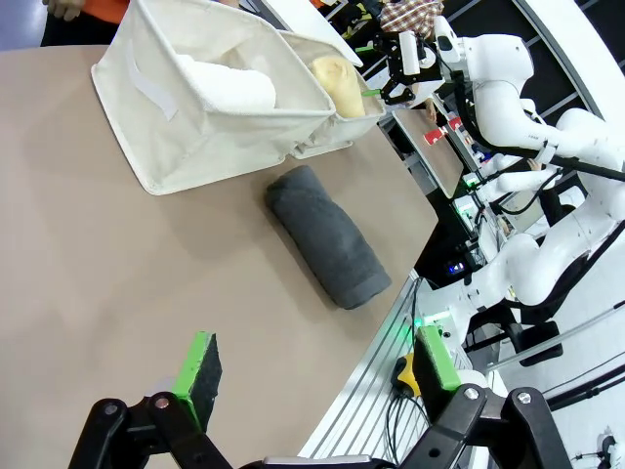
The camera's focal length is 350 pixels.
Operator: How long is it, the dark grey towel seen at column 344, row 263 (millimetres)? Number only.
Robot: 204
